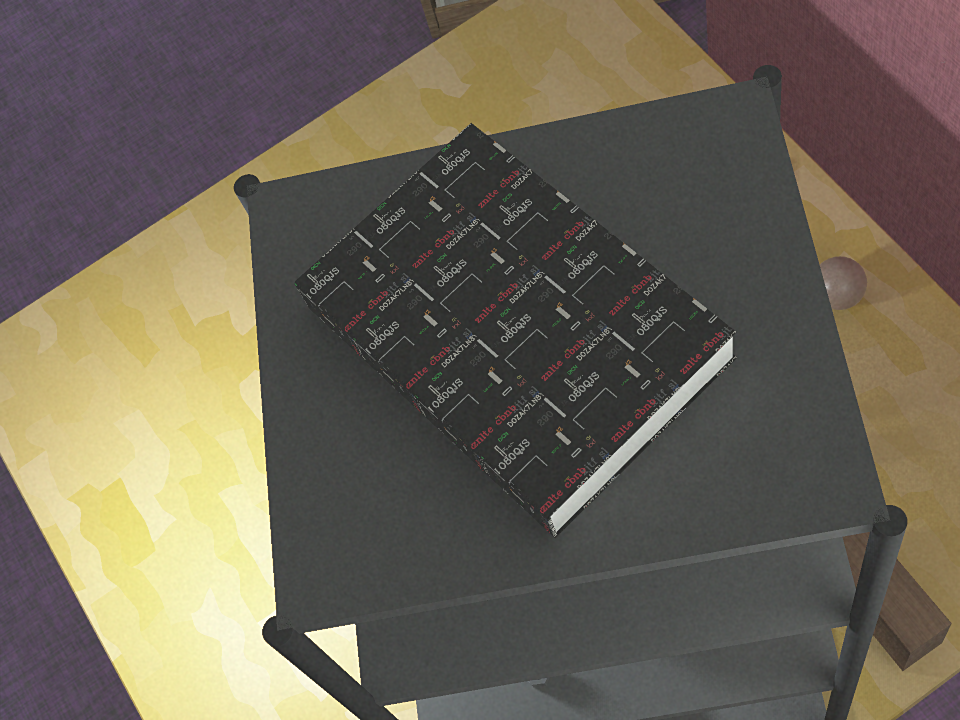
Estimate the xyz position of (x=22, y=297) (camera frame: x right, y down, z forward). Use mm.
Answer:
(-812, -111, 2526)

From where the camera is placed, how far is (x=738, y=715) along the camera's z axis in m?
1.344

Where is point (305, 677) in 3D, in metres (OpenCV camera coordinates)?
(-0.177, 0.322, 1.445)

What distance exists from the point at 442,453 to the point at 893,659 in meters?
0.697

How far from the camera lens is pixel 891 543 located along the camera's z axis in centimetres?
78.8

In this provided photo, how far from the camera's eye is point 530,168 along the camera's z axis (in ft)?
3.010

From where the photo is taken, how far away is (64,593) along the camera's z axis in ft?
7.439

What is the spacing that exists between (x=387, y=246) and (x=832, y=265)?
2.446 feet

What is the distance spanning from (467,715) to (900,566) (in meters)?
0.435

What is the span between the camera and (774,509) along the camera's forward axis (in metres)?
0.794

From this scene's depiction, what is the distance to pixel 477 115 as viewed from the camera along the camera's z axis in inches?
67.15

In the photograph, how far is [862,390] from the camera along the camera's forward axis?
58.11 inches

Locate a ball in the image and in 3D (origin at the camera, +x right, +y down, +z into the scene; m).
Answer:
(843, 282), at (0.376, -0.080, 1.473)

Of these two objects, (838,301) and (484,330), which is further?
(838,301)

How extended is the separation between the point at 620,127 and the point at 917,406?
0.677 m

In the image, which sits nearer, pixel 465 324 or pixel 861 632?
pixel 465 324

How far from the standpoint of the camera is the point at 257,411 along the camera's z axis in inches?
62.38

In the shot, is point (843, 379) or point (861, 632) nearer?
point (843, 379)
